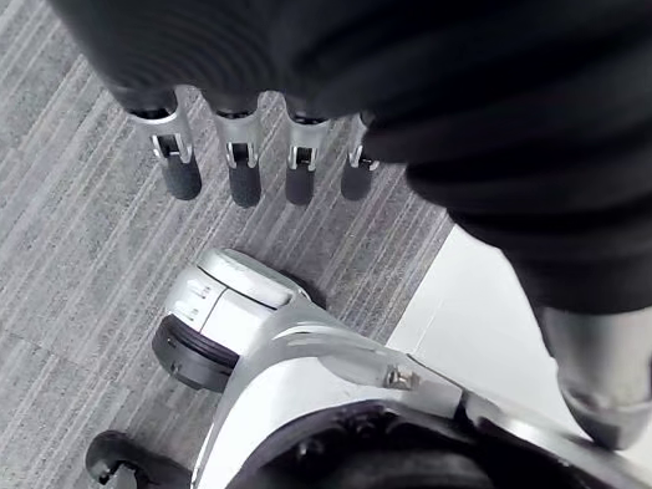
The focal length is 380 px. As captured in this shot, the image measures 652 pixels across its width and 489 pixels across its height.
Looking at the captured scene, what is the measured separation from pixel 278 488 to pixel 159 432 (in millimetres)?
600

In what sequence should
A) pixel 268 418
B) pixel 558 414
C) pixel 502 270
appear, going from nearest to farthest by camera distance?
pixel 268 418 → pixel 558 414 → pixel 502 270

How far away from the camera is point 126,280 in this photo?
1.864 ft

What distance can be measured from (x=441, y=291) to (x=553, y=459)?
53.3 cm

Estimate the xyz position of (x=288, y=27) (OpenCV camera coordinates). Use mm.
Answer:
(-6, -37, 64)

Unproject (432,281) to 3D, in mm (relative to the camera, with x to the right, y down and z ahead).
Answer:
(188, 65, 654)

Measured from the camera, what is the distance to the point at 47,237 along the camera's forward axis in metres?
0.543

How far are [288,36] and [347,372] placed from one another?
0.352 ft

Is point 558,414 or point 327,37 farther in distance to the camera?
point 558,414

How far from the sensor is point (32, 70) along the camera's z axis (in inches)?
20.73

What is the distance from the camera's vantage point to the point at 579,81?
5.6 cm

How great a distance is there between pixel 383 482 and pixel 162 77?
0.107 meters

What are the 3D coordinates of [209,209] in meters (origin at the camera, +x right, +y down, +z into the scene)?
(-0.179, -0.054, 0.588)

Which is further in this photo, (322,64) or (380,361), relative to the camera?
(380,361)

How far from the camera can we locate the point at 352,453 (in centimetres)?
9.8

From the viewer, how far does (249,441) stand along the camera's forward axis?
13.2cm

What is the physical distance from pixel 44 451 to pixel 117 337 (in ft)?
0.626

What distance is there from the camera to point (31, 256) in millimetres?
541

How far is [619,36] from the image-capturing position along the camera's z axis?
0.165ft

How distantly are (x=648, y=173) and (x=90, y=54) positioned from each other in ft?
0.363

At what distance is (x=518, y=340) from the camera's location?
1.373 ft

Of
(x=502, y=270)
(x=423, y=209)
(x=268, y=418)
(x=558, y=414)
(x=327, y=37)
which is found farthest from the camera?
(x=423, y=209)

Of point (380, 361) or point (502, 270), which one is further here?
point (502, 270)
